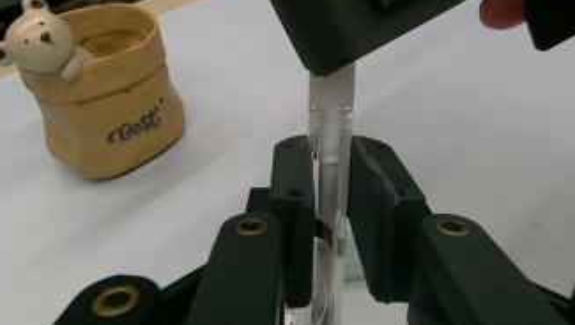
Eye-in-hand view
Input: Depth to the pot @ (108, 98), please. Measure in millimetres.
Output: 210
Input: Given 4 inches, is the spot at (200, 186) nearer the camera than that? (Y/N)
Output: N.
